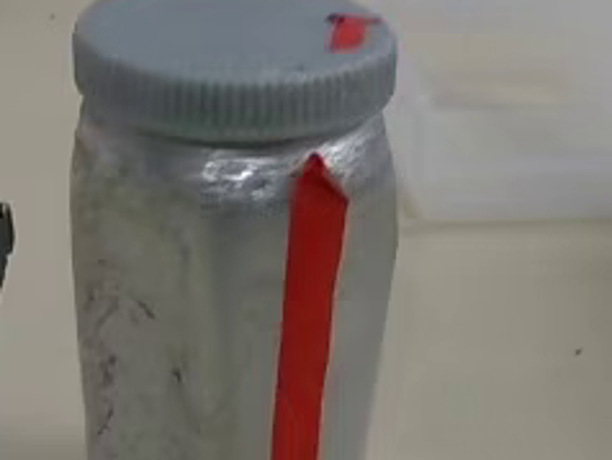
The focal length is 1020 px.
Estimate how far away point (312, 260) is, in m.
0.138
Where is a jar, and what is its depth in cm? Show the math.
Position in the image: (230, 335)
Opposite edges: (75, 308), (387, 308)
Size in the image = 387 - 75 = 312 px
True size ≈ 4.7 cm
Depth = focal length × true size / size in the image = 1020 × 4.7 / 312 = 15.4 cm
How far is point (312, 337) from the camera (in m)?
0.145
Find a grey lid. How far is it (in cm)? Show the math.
Position in the image: (230, 57)
Opposite edges: (73, 61), (394, 61)
Size in the image = 394 - 73 = 321 px
True size ≈ 4.3 cm
Depth = focal length × true size / size in the image = 1020 × 4.3 / 321 = 13.7 cm
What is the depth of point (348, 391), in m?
0.157
